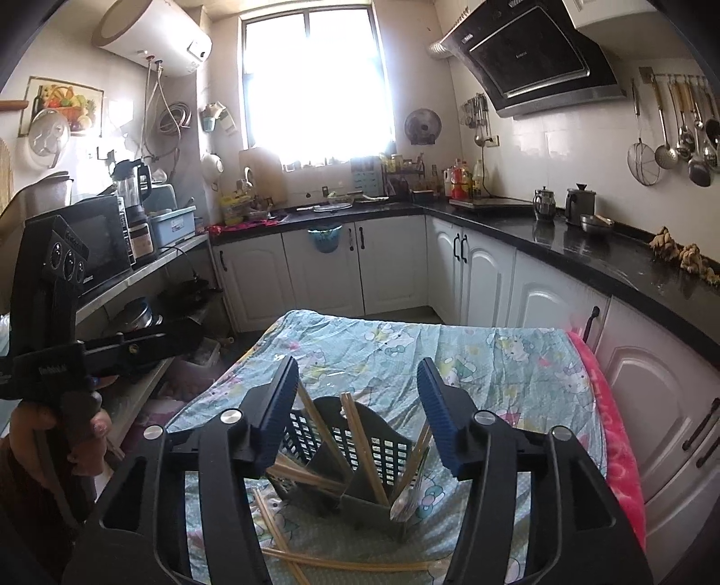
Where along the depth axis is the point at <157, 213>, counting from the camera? approximately 107.5 cm
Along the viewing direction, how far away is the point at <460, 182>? approximately 160.8 cm
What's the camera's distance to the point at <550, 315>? approximately 64.1 cm
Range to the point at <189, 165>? approximately 144.2 cm
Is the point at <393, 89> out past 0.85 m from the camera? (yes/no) yes
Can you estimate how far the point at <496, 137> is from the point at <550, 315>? approximately 138.1 cm
